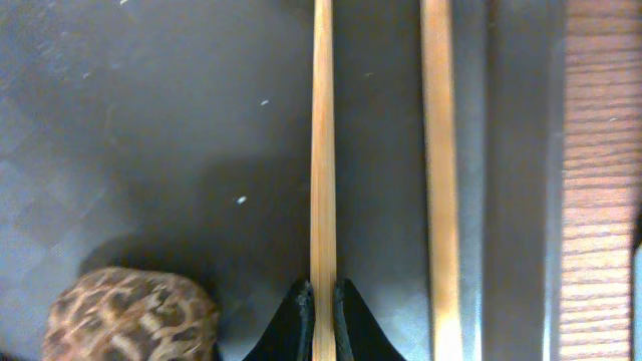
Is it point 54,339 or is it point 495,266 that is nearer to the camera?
point 54,339

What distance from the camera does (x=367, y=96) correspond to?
0.10 metres

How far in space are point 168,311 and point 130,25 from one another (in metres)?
0.08

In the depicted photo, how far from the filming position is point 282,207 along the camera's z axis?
0.09m

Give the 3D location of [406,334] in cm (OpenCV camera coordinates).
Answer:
(2.6, 4.7, 10.0)

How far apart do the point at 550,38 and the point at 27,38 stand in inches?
5.90

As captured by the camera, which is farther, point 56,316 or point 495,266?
point 495,266

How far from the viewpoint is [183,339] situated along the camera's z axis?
0.07 m

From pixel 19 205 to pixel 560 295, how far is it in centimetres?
16.5

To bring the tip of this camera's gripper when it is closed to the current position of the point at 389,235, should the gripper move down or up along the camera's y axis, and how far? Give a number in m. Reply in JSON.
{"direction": "up", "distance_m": 0.018}

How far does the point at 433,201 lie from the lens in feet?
0.32

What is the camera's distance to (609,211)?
0.350 feet

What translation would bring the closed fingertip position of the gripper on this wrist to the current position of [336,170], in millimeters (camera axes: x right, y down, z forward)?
(5, -37, 1)

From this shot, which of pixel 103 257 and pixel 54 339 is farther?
pixel 103 257

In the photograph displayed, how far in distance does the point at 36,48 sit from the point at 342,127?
0.279 ft

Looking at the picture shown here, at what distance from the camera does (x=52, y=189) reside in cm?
8.8

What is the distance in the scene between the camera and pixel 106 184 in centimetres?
9.0

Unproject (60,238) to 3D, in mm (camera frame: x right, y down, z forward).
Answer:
(-73, 16, 89)

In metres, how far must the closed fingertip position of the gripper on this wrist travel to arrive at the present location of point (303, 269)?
0.009

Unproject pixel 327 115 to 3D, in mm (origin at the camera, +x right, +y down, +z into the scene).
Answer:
(1, -19, 94)

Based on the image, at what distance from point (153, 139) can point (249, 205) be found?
0.105 feet

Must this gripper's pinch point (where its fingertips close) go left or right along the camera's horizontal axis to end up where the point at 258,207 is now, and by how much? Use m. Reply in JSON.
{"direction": "left", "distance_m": 0.018}

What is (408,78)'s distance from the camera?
95 millimetres

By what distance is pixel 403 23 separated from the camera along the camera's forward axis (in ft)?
0.31

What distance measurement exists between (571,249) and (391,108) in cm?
7.6
